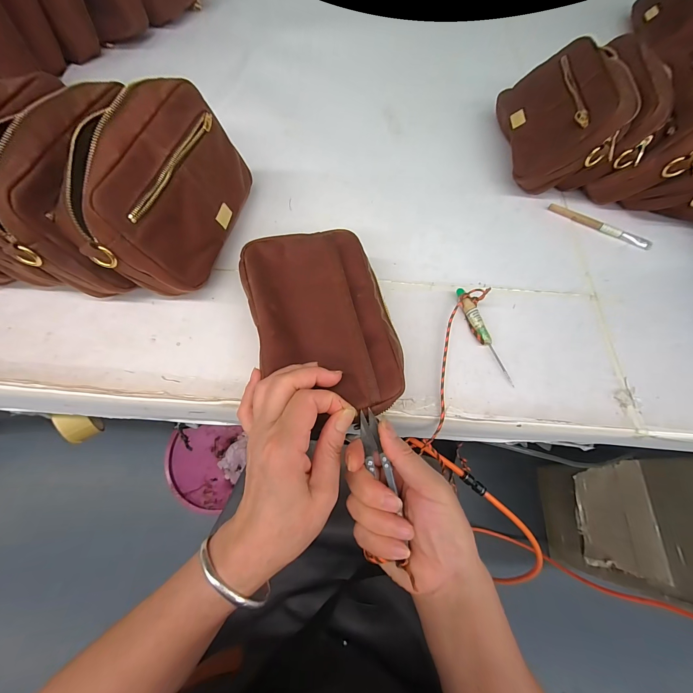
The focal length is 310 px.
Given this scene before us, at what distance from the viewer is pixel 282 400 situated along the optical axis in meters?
0.221

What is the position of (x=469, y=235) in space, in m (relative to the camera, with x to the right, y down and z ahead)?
(0.158, -0.143, 0.402)

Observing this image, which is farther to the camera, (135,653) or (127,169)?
(127,169)

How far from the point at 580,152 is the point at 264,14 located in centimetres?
69.1

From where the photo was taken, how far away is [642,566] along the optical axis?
0.610m

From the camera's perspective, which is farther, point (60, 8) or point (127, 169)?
point (60, 8)

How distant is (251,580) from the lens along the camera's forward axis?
0.202 metres

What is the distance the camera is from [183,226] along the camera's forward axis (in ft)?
0.999

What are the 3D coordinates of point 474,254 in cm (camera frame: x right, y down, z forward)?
(16.0, -11.5, 39.1)

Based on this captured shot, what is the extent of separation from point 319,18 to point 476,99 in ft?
1.313

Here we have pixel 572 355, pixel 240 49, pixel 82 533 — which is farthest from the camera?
pixel 82 533

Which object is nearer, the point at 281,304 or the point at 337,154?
the point at 281,304

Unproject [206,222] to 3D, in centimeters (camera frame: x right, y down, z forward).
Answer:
(-14.6, -13.0, 32.7)

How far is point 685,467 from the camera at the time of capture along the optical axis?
0.558 meters

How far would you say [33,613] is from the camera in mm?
1128

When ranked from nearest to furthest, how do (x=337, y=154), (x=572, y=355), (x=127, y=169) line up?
(x=127, y=169) → (x=572, y=355) → (x=337, y=154)

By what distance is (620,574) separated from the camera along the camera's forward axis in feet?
2.123

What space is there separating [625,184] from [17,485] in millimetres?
1821

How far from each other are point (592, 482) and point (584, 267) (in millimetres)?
588

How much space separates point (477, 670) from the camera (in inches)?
8.48

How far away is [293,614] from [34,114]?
52.9 cm

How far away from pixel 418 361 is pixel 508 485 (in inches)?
35.51

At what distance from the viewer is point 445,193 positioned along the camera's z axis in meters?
0.432
